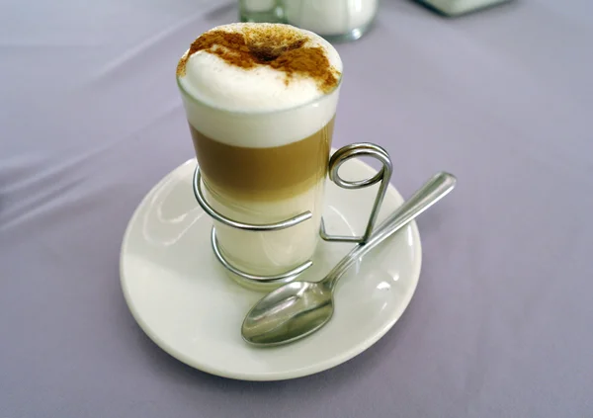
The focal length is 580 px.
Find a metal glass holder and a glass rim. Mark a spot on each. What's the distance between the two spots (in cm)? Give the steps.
Metal glass holder: at (307, 215), depth ≈ 30.3 cm
Glass rim: at (258, 112), depth ≈ 24.6 cm
Difference in the image plane ≈ 5.0 cm
Depth difference = 30.3 - 24.6 = 5.7 cm
Total distance = √(difference in the image plane² + depth difference²) = √(5.0² + 5.7²) = 7.6 cm
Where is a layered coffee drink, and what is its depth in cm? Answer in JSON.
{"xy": [262, 135], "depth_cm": 25.6}
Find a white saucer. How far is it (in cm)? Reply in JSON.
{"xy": [220, 304], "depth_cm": 30.8}
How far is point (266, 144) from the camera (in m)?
0.26
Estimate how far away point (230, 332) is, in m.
0.29
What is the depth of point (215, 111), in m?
0.25
